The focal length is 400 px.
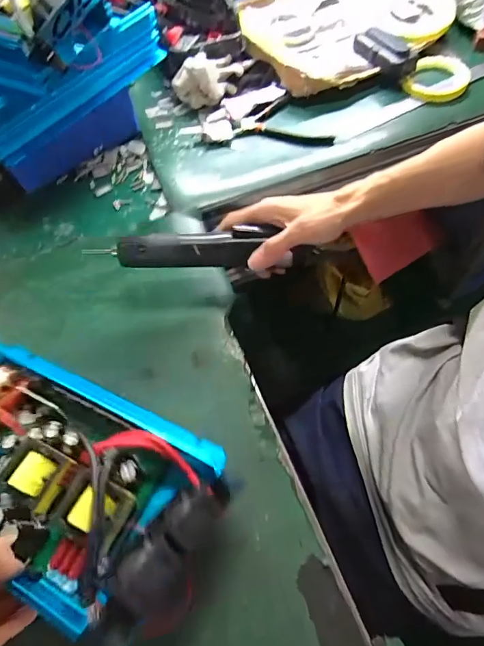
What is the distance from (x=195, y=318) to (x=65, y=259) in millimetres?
193

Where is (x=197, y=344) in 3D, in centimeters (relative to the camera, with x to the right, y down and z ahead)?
(-4.8, 2.3, 43.0)

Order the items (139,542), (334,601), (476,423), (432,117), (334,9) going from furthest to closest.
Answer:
(334,9)
(432,117)
(476,423)
(334,601)
(139,542)

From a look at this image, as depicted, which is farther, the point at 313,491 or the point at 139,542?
the point at 313,491

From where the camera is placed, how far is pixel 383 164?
567 mm

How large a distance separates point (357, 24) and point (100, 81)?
43.0cm

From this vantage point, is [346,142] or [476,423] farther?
[346,142]

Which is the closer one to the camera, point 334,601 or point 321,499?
point 334,601

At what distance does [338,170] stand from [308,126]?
8.9 centimetres

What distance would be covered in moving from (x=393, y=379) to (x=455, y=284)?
30.72 inches

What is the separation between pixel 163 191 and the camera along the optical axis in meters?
0.542

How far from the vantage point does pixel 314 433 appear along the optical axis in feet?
1.802

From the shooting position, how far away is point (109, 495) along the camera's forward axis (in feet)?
1.017

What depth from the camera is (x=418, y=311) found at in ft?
3.853

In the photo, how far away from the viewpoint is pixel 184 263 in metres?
0.424

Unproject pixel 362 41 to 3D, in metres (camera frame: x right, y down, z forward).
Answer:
(0.180, -0.419, 0.598)

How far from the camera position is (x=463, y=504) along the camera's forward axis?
14.74 inches

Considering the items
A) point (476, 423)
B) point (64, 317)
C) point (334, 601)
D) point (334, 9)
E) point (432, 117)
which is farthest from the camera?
point (334, 9)

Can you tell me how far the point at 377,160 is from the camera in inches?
21.95

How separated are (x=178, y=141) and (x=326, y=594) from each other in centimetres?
56.2

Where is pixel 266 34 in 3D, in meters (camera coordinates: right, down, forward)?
(0.039, -0.461, 0.643)

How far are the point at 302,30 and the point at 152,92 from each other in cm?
26.3

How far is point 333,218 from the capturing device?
38.7cm
